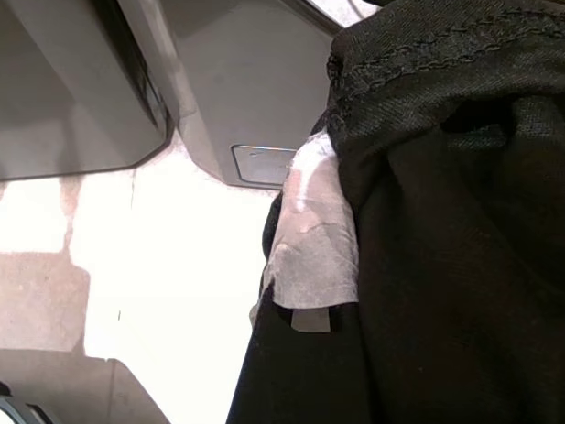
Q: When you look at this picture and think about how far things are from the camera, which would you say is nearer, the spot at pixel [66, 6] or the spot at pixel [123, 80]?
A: spot at pixel [66, 6]
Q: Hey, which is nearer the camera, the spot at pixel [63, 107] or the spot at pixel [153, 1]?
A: spot at pixel [153, 1]
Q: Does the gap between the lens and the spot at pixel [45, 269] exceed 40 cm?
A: Yes.
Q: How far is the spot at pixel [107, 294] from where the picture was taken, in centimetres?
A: 68.4
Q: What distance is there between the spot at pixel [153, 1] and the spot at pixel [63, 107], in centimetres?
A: 22.1
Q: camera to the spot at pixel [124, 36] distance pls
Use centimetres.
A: 50.3
